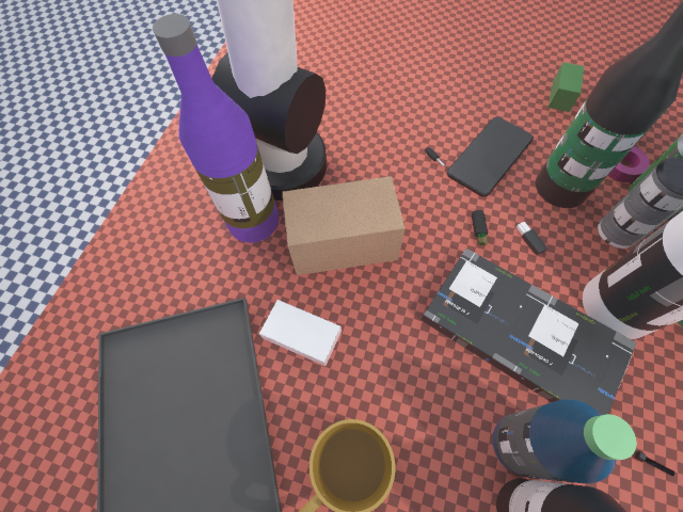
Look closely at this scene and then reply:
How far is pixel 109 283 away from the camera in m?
0.56

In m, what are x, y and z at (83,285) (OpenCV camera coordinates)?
(-0.353, 0.040, 0.562)

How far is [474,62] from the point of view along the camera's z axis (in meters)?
0.74

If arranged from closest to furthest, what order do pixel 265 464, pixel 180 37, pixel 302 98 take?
pixel 180 37
pixel 265 464
pixel 302 98

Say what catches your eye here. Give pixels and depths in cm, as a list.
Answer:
- bottle [218, 138]: 40.7 cm
- box [343, 225]: 49.1 cm
- block [566, 86]: 64.7 cm

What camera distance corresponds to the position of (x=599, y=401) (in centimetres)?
45.5

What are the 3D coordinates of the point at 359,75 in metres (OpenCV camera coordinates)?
(0.031, -0.322, 0.730)

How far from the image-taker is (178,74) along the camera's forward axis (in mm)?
357

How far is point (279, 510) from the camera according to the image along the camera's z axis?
0.43m

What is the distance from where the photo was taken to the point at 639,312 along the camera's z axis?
447 millimetres

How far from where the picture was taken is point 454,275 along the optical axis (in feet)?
1.73

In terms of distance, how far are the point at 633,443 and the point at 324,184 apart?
0.47 metres

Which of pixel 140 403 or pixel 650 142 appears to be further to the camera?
pixel 650 142

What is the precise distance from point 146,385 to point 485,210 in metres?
0.51

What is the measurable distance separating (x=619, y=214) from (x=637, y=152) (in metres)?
0.16

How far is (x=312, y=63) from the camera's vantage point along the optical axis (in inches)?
29.39

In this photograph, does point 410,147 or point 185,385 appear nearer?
point 185,385

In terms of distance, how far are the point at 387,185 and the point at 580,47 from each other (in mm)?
528
